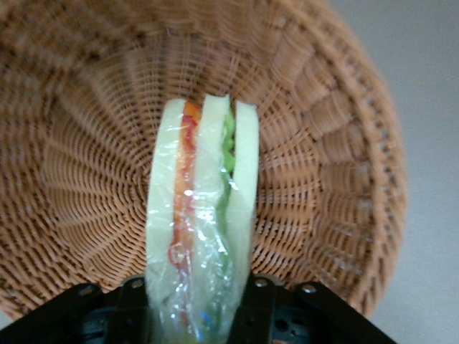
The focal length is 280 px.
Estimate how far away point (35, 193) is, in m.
0.23
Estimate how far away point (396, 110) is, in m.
0.19
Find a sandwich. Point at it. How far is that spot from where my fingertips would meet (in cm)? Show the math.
Where the fingertips would meet: pixel (210, 264), depth ≈ 16.3 cm
Sandwich: pixel (204, 215), depth ≈ 12.6 cm
Ahead = object depth − fingertip depth = 12.6 − 16.3 = -3.7 cm
Right of the fingertips ≈ 0.0 cm
Down from the fingertips ≈ -3.4 cm
Straight-line distance = √(ahead² + right² + down²) = √((-3.7)² + 0.0² + (-3.4)²) = 5.0 cm
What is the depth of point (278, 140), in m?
0.19
